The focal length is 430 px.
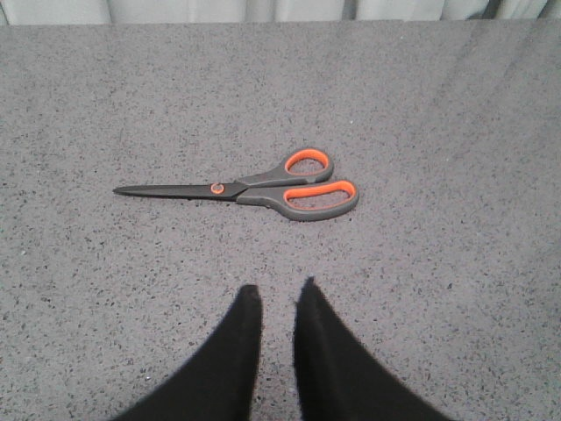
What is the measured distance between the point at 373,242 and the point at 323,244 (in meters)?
0.042

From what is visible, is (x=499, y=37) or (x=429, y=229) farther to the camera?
(x=499, y=37)

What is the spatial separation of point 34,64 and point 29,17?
2.95 inches

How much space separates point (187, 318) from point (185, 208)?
93mm

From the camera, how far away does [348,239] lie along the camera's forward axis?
0.350 meters

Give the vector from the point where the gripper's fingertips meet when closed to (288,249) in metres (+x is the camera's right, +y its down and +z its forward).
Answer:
(0.006, 0.011, 0.219)

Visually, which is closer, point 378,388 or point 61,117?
point 378,388

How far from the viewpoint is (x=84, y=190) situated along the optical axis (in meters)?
0.343

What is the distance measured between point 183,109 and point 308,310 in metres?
0.356

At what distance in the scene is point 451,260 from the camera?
35.0 cm

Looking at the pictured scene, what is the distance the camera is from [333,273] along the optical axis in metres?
0.327

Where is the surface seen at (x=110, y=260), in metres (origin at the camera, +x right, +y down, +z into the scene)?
(-0.121, 0.047, 0.307)

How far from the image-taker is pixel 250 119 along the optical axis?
425mm

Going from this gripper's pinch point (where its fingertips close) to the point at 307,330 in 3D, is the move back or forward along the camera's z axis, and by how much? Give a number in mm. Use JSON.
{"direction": "back", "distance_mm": 21}

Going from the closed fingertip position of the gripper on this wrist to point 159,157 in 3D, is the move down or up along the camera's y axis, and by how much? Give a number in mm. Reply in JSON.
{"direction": "up", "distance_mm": 64}

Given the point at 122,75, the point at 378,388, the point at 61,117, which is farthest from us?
the point at 122,75

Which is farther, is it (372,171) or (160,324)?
(372,171)

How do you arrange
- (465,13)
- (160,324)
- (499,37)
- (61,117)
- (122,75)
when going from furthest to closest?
1. (465,13)
2. (499,37)
3. (122,75)
4. (61,117)
5. (160,324)

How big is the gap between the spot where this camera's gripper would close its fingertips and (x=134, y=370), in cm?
18.7

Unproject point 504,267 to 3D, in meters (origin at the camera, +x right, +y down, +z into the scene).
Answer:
(0.181, 0.060, 0.354)

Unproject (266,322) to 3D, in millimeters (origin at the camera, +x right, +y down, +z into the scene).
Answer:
(-10, 88, 295)

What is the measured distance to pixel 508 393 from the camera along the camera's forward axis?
28.7 centimetres

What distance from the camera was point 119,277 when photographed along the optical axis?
0.985ft

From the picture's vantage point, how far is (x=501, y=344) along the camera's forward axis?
30.9cm

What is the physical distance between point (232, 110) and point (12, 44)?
0.236 m

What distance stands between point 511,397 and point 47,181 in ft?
1.207

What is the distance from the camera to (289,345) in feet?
0.941
